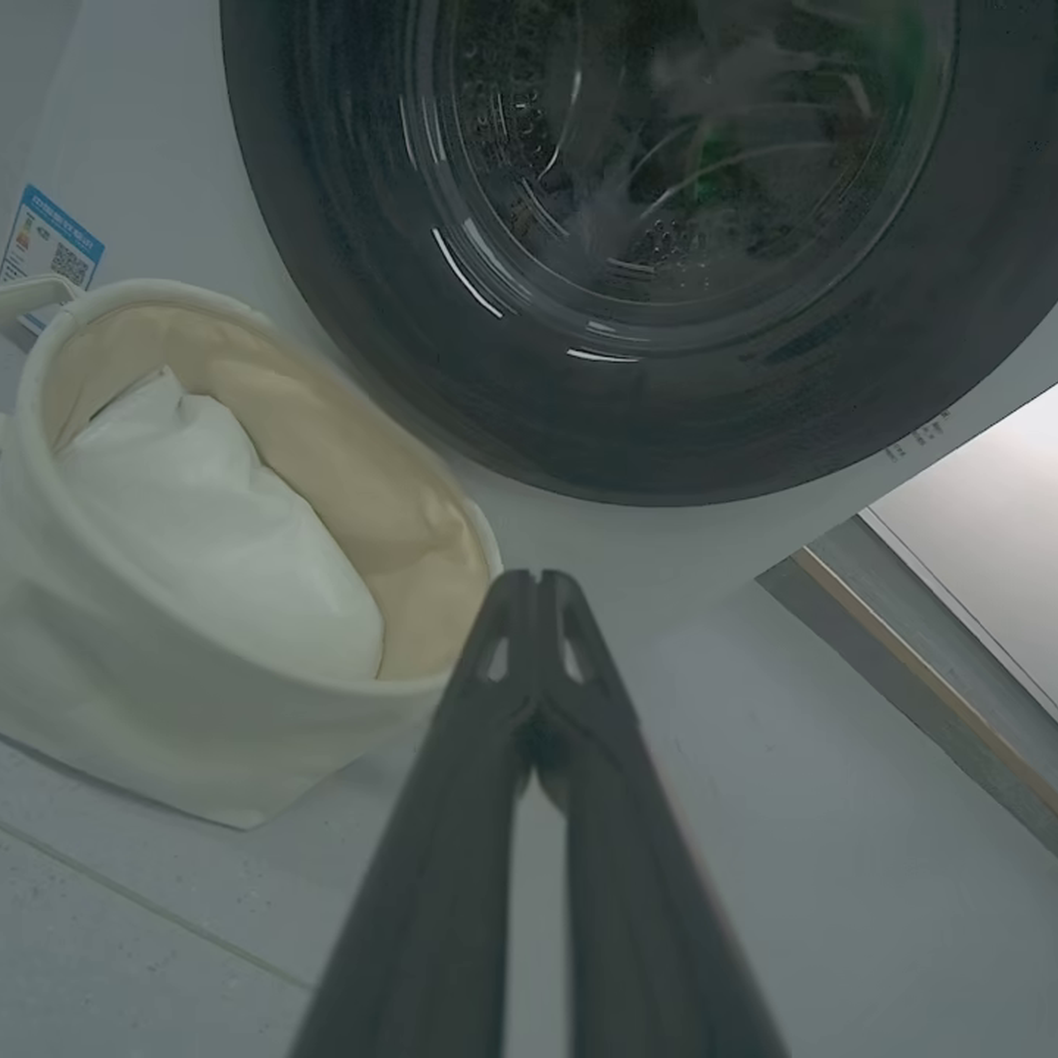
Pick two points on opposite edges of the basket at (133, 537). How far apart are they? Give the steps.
Physical span: about 30.9 cm
Edge pixels: (33, 749), (244, 306)
Span in pixels = sqrt((244 - 33)^2 + (749 - 306)^2) = 491 px
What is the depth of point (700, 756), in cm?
88.7
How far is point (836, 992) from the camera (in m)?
0.810
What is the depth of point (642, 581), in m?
0.601
